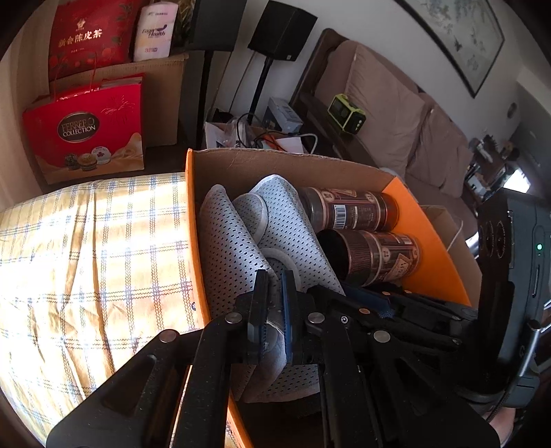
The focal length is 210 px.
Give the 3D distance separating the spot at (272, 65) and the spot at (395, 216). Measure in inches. 33.0
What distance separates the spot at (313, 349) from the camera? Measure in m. 0.069
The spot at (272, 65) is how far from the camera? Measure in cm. 74.4
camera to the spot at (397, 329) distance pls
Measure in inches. 3.3
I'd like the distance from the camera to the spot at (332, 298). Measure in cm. 12.4
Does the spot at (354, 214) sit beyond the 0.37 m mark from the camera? No.
